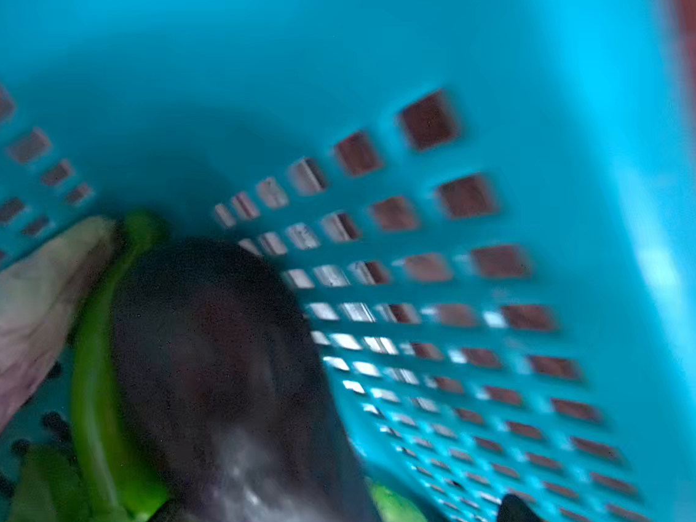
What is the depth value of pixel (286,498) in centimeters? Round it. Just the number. 9
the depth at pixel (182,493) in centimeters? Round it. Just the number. 9
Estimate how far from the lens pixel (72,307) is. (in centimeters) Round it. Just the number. 10
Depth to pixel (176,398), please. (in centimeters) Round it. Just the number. 9
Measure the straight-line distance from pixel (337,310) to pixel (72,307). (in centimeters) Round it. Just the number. 6
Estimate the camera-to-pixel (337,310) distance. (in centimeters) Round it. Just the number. 11
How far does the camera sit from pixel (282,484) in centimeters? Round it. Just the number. 9
